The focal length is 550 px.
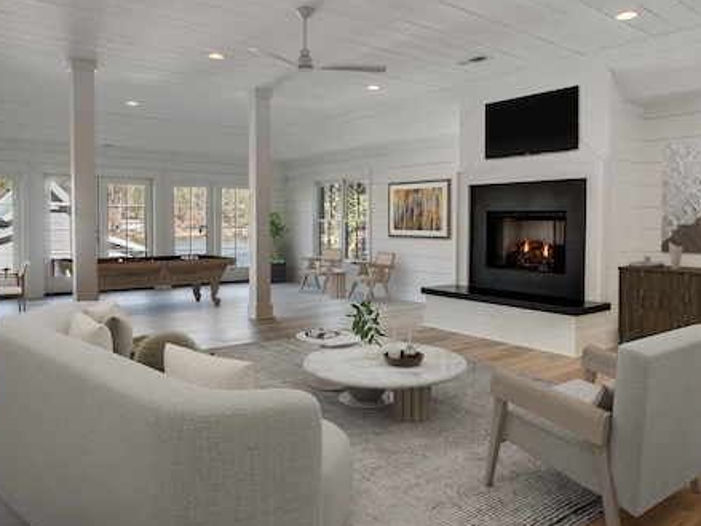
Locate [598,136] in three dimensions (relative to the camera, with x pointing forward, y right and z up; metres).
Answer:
(5.45, 2.49, 1.27)

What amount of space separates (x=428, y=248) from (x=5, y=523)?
7.20m

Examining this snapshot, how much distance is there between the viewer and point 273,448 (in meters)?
1.62

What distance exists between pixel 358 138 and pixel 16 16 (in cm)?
553

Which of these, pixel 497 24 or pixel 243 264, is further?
pixel 243 264

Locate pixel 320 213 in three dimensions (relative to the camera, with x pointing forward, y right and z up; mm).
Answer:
(11493, -627, 1039)

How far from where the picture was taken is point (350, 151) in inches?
409

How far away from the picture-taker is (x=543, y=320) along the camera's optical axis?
5540 millimetres

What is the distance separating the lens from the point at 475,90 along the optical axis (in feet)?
21.4

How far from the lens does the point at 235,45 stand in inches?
206

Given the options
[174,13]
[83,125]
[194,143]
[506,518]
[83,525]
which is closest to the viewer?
[83,525]

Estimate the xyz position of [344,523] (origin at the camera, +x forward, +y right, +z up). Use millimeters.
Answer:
(2438, -26, -1113)

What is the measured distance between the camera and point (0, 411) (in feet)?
8.66

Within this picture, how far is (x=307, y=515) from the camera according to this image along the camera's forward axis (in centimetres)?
170

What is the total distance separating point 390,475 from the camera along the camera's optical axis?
293 centimetres

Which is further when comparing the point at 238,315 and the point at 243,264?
the point at 243,264

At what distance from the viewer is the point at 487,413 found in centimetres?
379

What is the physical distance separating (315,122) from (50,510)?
25.7ft

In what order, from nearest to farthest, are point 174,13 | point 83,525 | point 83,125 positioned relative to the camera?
1. point 83,525
2. point 174,13
3. point 83,125

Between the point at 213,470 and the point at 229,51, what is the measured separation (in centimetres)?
477

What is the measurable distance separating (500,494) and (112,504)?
1.77m

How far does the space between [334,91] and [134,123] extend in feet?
12.8

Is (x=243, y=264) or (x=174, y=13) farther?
(x=243, y=264)
